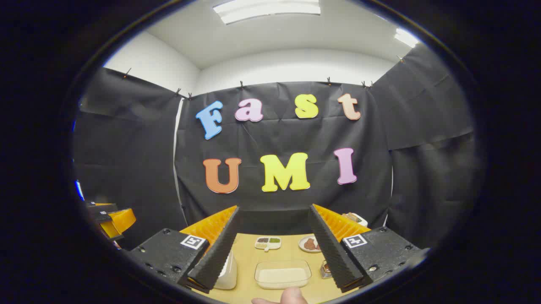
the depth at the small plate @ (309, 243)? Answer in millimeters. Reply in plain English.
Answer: The range from the camera to the small plate @ (309, 243) is 638 mm.
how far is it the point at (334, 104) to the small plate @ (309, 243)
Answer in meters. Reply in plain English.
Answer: Straight-line distance, the point at (334, 104) to the small plate @ (309, 243): 1.263 m.
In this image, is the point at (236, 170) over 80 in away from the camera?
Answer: No
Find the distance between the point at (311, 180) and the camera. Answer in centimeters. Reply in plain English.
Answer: The depth of the point at (311, 180) is 96.3 cm.
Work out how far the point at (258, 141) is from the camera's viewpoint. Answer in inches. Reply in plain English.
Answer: The distance between the lens and the point at (258, 141) is 41.8 in.
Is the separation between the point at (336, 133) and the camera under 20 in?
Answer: No
